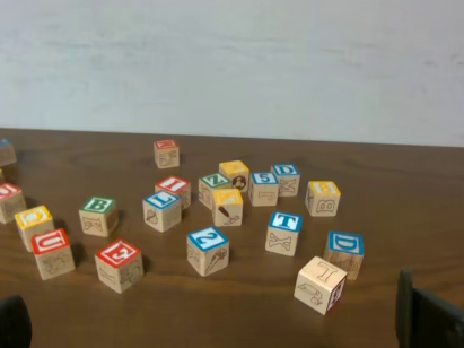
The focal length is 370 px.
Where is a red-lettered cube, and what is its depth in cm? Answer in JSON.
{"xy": [120, 270], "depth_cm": 30.7}
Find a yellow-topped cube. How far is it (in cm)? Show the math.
Position in the image: (228, 197)
Opposite edges: (227, 189), (227, 225)
Apparent size = 225 - 189 = 36 px
Real size ≈ 4.0 cm
Distance from the camera = focal length · real size / apparent size = 370 · 4.0 / 36 = 41.1 cm
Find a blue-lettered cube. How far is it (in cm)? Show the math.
Position in the image: (208, 242)
Opposite edges: (200, 229), (216, 270)
Apparent size = √((216 - 200)² + (270 - 229)²) = 44 px
Real size ≈ 4.1 cm
Distance from the camera = focal length · real size / apparent size = 370 · 4.1 / 44 = 34.5 cm
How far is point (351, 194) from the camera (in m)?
0.470
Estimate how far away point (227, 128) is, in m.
0.614
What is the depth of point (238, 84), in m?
0.576
